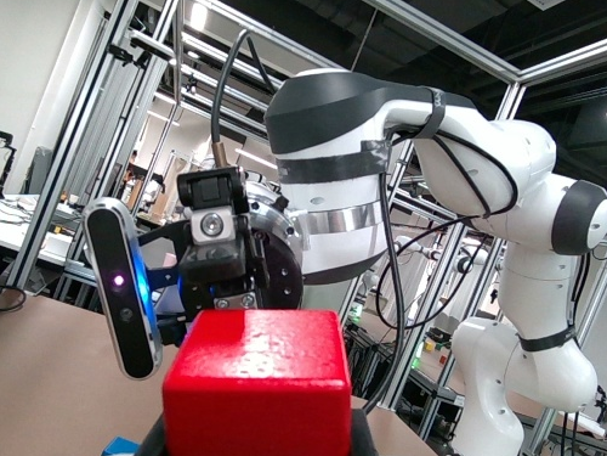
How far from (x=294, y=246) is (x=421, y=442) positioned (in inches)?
45.91

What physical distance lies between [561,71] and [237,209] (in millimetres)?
1418

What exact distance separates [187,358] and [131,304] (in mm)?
137

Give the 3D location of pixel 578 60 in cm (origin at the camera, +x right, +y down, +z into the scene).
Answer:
(74.0, -45.0, 130.3)

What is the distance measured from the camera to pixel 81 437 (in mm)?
687

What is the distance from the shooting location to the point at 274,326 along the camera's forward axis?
155mm

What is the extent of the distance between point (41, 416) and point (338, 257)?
0.579m

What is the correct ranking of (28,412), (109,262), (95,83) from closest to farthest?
(109,262) → (28,412) → (95,83)

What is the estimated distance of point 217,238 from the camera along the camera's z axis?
0.257m

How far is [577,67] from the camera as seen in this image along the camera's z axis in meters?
1.331

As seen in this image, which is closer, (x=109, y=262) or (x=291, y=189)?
(x=109, y=262)

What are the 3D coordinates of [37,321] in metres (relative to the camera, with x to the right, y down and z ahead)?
(-0.629, 0.220, 1.078)

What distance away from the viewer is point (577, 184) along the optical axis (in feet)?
2.043

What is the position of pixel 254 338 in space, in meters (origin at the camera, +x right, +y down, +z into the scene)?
(-0.016, 0.035, 0.147)

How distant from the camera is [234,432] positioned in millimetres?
123

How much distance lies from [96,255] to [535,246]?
1.951 feet

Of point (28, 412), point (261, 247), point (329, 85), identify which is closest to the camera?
point (261, 247)

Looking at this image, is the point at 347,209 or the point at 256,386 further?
the point at 347,209

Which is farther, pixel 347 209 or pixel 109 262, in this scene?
pixel 347 209

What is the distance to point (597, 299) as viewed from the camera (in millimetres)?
1716

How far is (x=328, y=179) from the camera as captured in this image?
0.423m

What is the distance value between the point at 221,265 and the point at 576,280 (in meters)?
0.706

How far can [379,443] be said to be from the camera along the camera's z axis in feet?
3.847
